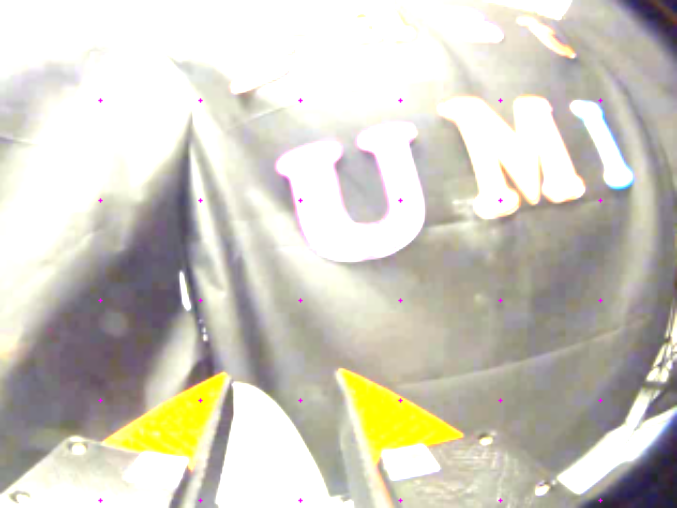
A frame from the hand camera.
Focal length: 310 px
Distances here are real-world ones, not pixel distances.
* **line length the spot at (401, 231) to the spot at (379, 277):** 0.13 meters
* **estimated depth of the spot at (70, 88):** 0.39 meters
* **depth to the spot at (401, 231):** 0.67 meters
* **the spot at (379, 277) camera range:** 0.68 meters
